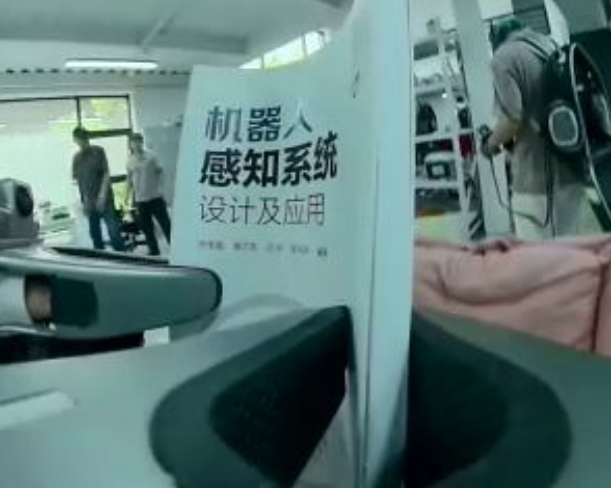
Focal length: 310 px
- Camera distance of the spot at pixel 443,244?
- 54.8 cm
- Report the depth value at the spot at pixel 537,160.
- 97.1 cm
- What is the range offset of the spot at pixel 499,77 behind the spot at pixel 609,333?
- 58.6 cm
